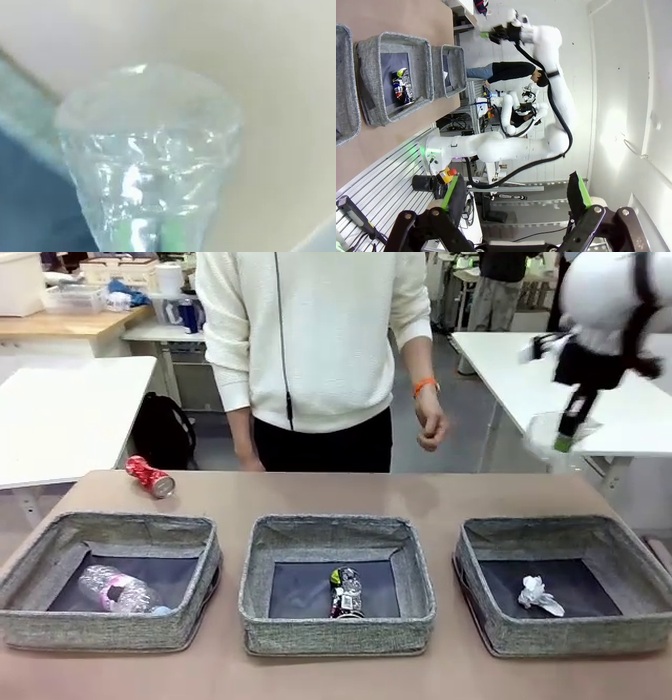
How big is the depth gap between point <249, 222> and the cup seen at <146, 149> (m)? 0.282 m
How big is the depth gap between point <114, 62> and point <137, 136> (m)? 0.223 m
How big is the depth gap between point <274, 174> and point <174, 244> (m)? 0.276 m
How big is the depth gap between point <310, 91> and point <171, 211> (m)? 0.250 m
